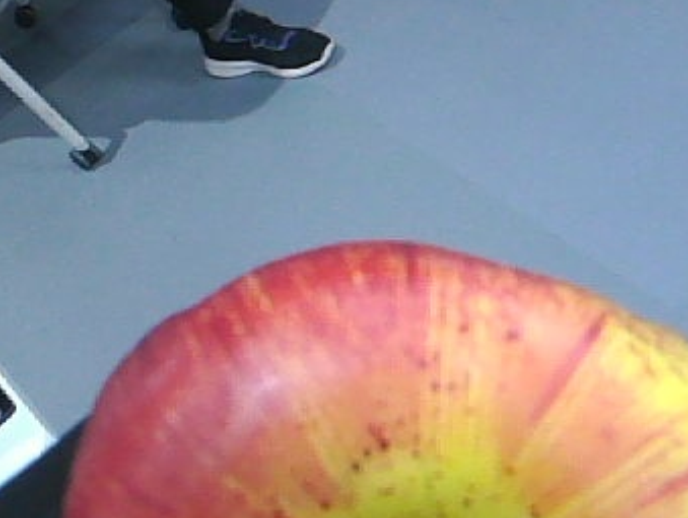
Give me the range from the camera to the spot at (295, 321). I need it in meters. About 0.10 m.
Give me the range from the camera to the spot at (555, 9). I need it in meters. About 1.87 m.
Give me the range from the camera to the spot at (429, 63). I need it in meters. About 1.91 m.
